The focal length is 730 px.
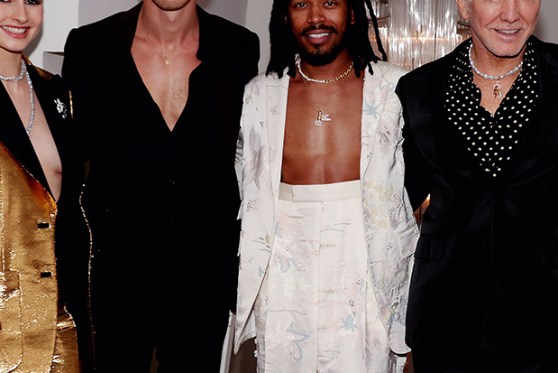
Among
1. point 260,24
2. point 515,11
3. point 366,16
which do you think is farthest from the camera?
point 260,24

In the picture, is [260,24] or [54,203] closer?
[54,203]

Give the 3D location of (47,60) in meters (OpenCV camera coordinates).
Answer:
(-0.97, -0.53, 3.17)

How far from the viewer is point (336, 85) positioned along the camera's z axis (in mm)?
2616

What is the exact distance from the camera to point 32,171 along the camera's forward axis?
240 cm

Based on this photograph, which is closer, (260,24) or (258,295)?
(258,295)

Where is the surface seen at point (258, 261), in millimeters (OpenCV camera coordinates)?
(-70, 259, 2561)

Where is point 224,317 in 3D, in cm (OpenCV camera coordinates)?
(-19, 47, 270)

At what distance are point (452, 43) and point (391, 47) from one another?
0.28m

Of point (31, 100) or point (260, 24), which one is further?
point (260, 24)

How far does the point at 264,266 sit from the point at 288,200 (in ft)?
0.80

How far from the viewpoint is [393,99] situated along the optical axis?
252cm

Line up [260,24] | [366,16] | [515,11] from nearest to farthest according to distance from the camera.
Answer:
[515,11] < [366,16] < [260,24]

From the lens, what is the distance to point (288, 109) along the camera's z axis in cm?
264

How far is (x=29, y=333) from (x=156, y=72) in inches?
38.5

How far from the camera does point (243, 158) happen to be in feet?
8.76

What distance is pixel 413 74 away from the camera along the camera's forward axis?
2495 millimetres

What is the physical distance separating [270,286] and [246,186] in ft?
1.20

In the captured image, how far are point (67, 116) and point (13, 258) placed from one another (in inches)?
20.7

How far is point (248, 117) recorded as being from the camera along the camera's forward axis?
8.75 ft

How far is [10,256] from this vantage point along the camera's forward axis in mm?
2393

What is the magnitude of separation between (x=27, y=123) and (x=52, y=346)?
2.39ft

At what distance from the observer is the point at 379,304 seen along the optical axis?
249cm
